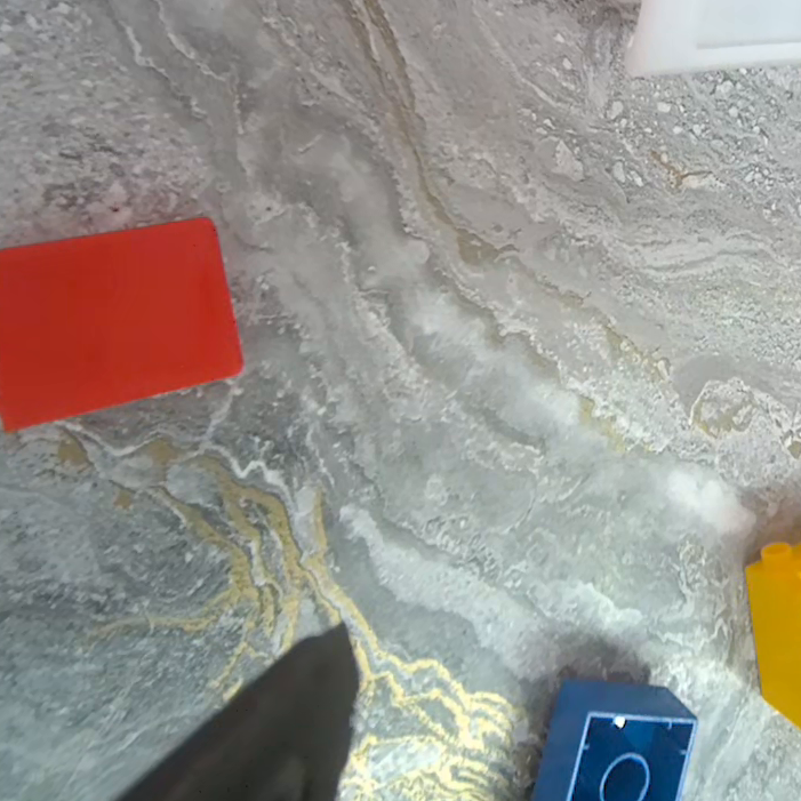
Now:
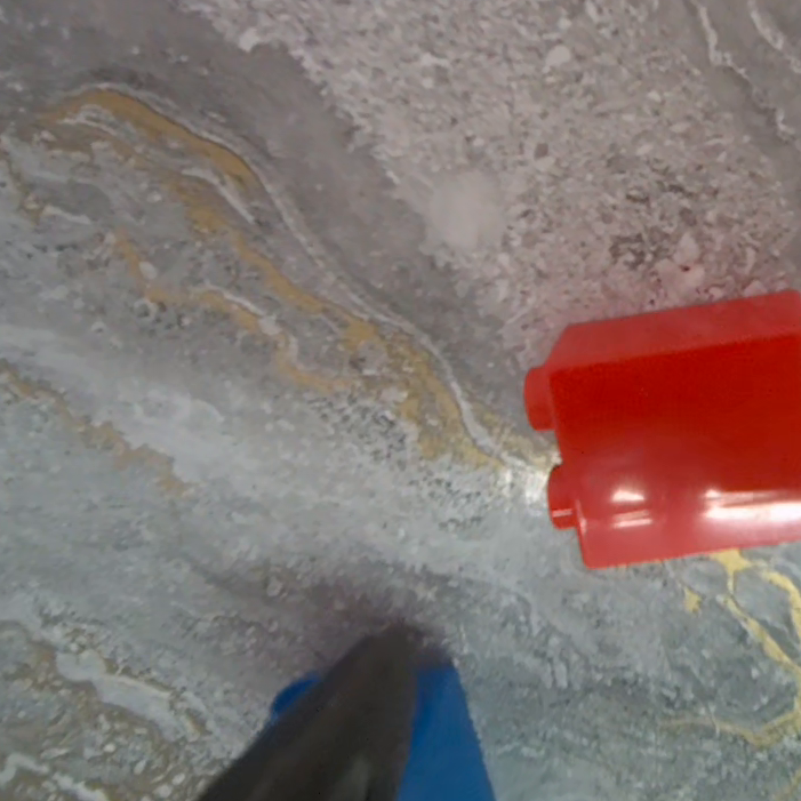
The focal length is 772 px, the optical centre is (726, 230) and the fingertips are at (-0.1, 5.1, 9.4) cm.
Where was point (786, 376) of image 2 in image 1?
[201, 259]
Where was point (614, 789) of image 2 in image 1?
[32, 724]
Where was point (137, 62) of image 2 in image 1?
out of view
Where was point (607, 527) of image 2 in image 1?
[29, 388]
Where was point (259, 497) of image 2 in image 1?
out of view
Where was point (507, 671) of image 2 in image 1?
out of view
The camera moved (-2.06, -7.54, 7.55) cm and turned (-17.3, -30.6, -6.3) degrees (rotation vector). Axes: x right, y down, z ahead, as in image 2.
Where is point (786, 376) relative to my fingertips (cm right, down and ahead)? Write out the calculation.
Match in image 1: (201, 259)
Lens distortion: small
Corrected for the turn = (201, 259) rotated by (17.3, 30.6, 6.3) degrees = (681, 2)
Shift in y = 2 - 376 = -374 px
Pixels from centre = 2 - 230 = -228 px
Depth = (focal length × move down - pixels from centre × move ahead) / shift = (772 × (-7.54) - (-228) × 7.55) / (-374) = (-5820.88 - (-1721.4)) / (-374) = -4099.48 / (-374) = 11.0 cm
Right of the camera = (x - centre x) × depth / focal length = (786 - 726) × 11.0 / 772 = 0.9 cm
Down from the camera = (y - centre y) × depth / focal length = (376 - 230) × 11.0 / 772 = 2.1 cm
Offset = (right, down, depth) - fingertips = (0.9, 2.1, 11.0) - (-0.1, 5.1, 9.4) = (1.0, -3.0, 1.6) cm
Would closing now pinch that exact spot? no
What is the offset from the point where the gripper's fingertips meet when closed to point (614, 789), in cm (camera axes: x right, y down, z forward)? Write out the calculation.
Match in image 1: (32, 724)
Lens distortion: small
Corrected for the turn = (32, 724) rotated by (17.3, 30.6, 6.3) degrees = (583, 331)
Shift in y = 331 - 789 = -458 px
Pixels from centre = 331 - 230 = 101 px
Depth = (focal length × move down - pixels from centre × move ahead) / shift = (772 × (-7.54) - 101 × 7.55) / (-458) = (-5820.88 - 762.55) / (-458) = -6583.43 / (-458) = 14.4 cm
Right of the camera ≈ -2.1 cm
Down from the camera ≈ 9.8 cm
Offset = (right, down, depth) - fingertips = (-2.1, 9.8, 14.4) - (-0.1, 5.1, 9.4) = (-2.0, 4.7, 5.0) cm
Would closing now pinch that exact spot? no
